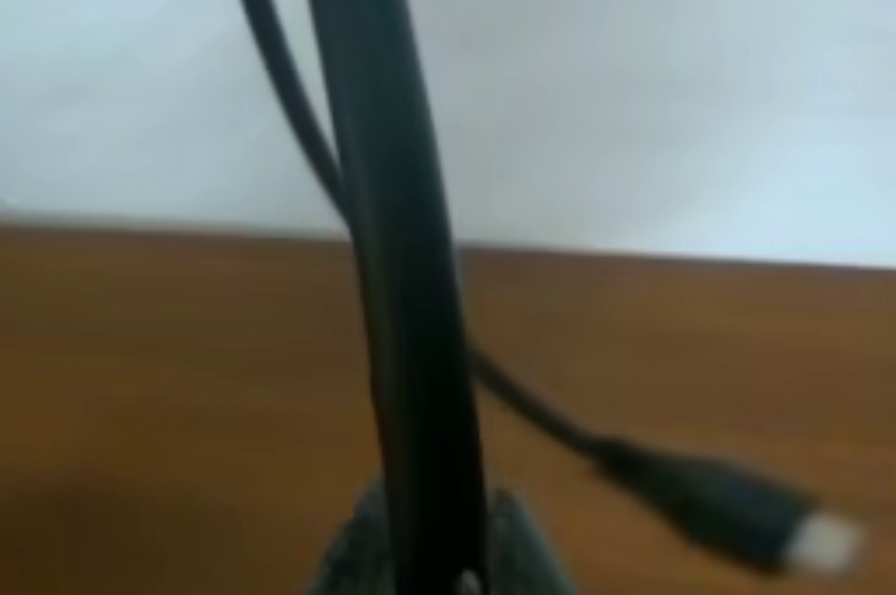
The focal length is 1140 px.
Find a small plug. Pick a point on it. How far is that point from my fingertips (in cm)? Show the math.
Where the fingertips would meet: pixel (453, 552), depth ≈ 9.5 cm
Small plug: pixel (740, 512), depth ≈ 46.1 cm
Ahead = object depth - fingertip depth = 46.1 - 9.5 = 36.6 cm
Right of the fingertips ≈ 11.6 cm
Down from the fingertips ≈ 11.9 cm
Distance = sqrt(ahead^2 + right^2 + down^2) = sqrt(36.6^2 + 11.6^2 + 11.9^2) = 40.2 cm
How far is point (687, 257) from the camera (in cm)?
54.2
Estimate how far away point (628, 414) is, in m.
0.504
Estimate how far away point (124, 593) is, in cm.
53.1
